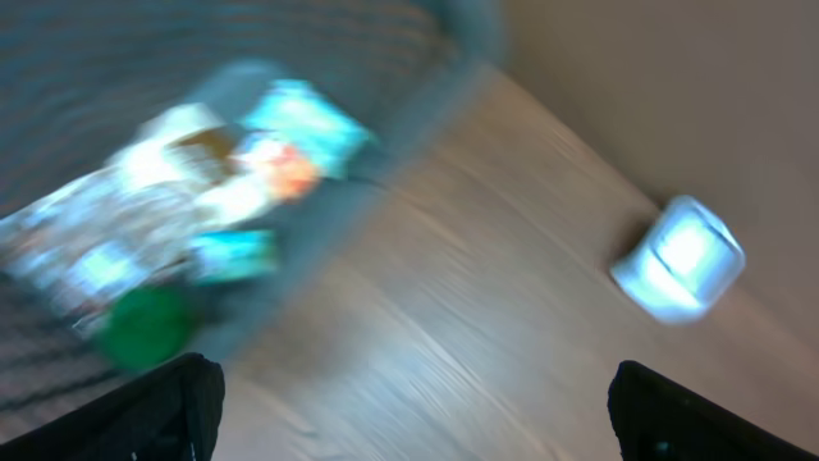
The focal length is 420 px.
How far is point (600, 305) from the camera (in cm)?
56.9
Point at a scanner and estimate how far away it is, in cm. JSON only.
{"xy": [677, 256], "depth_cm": 52.8}
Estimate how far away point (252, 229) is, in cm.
45.6
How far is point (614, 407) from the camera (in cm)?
9.4
